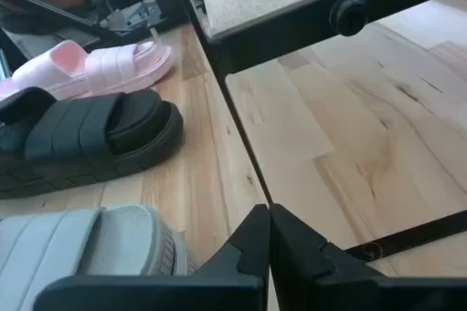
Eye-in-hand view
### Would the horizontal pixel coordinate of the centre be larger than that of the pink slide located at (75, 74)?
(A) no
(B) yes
B

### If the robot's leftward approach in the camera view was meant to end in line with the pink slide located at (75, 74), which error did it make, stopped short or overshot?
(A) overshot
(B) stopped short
B

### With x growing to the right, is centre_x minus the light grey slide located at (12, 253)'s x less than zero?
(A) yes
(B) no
B

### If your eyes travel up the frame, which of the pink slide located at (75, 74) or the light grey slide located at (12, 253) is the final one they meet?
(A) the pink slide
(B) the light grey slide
A

